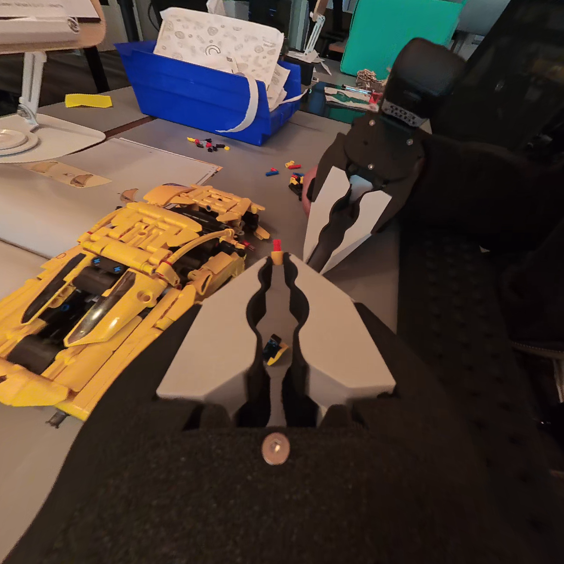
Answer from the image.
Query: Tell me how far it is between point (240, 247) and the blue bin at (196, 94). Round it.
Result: approximately 38 cm
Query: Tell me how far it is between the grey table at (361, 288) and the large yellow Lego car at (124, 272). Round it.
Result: approximately 22 cm
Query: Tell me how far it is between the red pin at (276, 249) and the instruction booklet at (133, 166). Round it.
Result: approximately 34 cm
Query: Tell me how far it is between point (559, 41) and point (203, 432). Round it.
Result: approximately 138 cm
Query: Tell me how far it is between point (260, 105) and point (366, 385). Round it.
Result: approximately 47 cm
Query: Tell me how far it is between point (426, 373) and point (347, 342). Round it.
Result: approximately 2 cm
